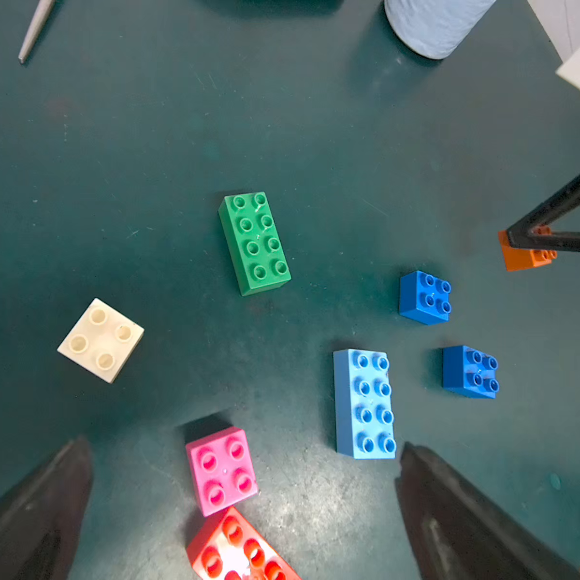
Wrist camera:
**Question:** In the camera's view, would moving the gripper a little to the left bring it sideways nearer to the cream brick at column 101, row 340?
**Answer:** Yes.

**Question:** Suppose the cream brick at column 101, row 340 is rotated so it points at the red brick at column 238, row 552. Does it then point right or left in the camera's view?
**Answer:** Right.

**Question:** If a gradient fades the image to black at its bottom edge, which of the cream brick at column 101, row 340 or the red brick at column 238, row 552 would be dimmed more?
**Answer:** The red brick.

